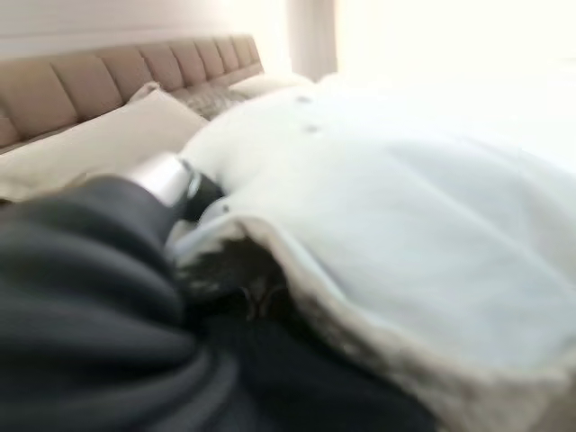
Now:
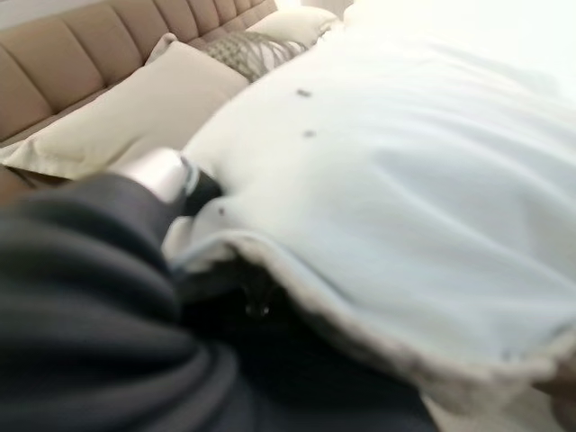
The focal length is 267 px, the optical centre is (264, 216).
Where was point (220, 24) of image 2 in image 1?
[206, 79]
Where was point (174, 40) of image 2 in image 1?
[156, 88]
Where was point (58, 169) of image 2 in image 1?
[11, 191]
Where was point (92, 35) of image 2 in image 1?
[75, 76]
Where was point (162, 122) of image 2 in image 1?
[121, 159]
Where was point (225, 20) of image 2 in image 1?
[212, 76]
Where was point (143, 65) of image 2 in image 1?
[121, 106]
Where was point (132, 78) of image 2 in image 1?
[108, 117]
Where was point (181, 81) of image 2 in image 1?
[151, 125]
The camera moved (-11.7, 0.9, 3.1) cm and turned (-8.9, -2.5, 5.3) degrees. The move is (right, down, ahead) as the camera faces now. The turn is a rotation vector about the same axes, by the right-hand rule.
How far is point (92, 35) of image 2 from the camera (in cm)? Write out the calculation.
Same point in image 1: (75, 76)
Lens distortion: small
Without the rotation = (75, 76) rotated by (8.9, 2.5, -5.3) degrees = (61, 43)
Disparity in x = 61 - 92 = -31 px
Pixels from centre = 61 - 264 = -203 px
Depth = (focal length * move right - pixels from centre * move ahead) / disparity = (267 * (-11.7) - (-203) * 3.1) / (-31) = (-3123.9 - (-629.3)) / (-31) = -2494.6 / (-31) = 80.5 cm
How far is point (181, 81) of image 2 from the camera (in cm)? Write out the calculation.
Same point in image 1: (151, 125)
Lens distortion: small
Without the rotation = (151, 125) rotated by (8.9, 2.5, -5.3) degrees = (148, 89)
Disparity in x = 148 - 181 = -33 px
Pixels from centre = 148 - 264 = -116 px
Depth = (focal length * move right - pixels from centre * move ahead) / disparity = (267 * (-11.7) - (-116) * 3.1) / (-33) = (-3123.9 - (-359.6)) / (-33) = -2764.3 / (-33) = 83.8 cm
